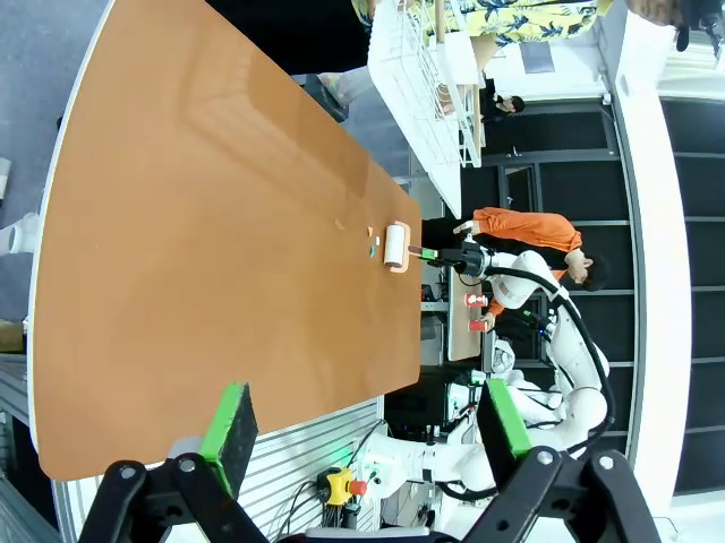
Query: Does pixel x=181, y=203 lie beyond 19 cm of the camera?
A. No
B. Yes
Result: B
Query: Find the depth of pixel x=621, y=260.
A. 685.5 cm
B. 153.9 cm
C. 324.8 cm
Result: C
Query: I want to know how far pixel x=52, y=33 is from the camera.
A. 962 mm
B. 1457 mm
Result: A
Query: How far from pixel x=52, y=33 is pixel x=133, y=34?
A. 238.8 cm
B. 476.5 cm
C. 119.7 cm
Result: C
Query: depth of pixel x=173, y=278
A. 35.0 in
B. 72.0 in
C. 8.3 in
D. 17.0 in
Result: D
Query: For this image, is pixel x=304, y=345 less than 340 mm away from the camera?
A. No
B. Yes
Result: A
